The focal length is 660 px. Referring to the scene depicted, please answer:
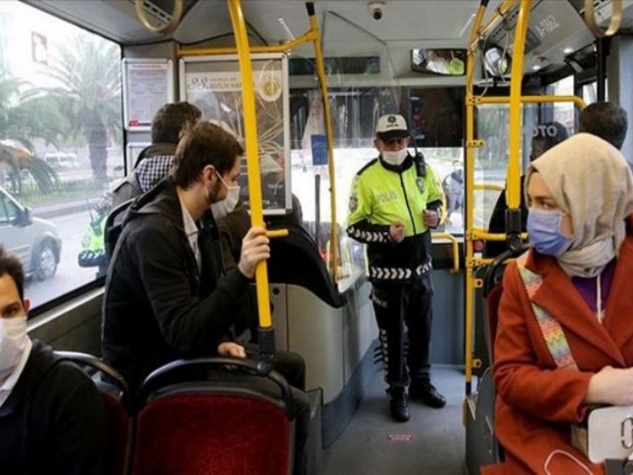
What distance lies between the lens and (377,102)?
4445 mm

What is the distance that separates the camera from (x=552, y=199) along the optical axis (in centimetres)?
160

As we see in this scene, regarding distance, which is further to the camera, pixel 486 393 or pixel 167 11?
pixel 167 11

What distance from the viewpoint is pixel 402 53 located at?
15.0 ft

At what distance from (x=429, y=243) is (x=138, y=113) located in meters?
1.76

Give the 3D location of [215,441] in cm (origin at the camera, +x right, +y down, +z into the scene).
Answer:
(-27, 55, 181)

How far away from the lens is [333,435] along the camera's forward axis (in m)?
3.49

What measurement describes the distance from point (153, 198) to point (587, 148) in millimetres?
1324

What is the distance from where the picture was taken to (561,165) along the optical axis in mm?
1565

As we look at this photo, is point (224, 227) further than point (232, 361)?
Yes

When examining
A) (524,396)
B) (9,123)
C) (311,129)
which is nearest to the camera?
(524,396)

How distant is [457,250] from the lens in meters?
4.53

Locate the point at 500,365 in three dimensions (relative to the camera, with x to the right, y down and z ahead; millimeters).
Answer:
(471, 328, 1675)

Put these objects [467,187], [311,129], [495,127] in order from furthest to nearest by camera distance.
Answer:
1. [495,127]
2. [311,129]
3. [467,187]

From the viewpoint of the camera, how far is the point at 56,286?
2.87m

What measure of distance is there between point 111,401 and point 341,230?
2611 mm

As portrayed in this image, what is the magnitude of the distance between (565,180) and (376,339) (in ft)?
10.6

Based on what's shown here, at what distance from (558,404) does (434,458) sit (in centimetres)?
187

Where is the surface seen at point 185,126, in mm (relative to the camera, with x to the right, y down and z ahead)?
(-556, -469, 2829)

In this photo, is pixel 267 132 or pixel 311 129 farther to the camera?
pixel 311 129

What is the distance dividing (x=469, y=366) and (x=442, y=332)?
1.59m

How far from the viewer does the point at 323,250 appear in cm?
396

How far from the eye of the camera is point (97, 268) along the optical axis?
330 centimetres
